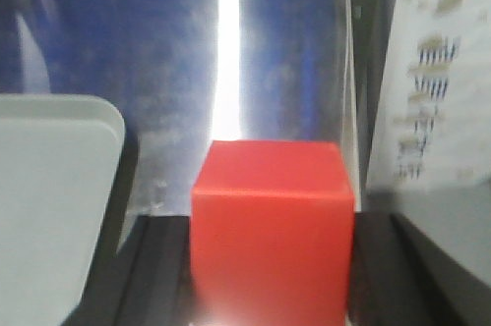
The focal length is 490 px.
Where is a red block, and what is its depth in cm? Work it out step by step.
Pixel: (272, 223)
Edges: (191, 234), (352, 240)
Apparent size = √((352 − 191)² + (240 − 234)²) = 161 px
Real size ≈ 3.2 cm
Distance from the camera = focal length × real size ÷ apparent size = 490 × 3.2 ÷ 161 = 9.7 cm
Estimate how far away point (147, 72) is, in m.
0.349
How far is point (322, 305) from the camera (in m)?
0.104
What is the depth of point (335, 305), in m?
0.104
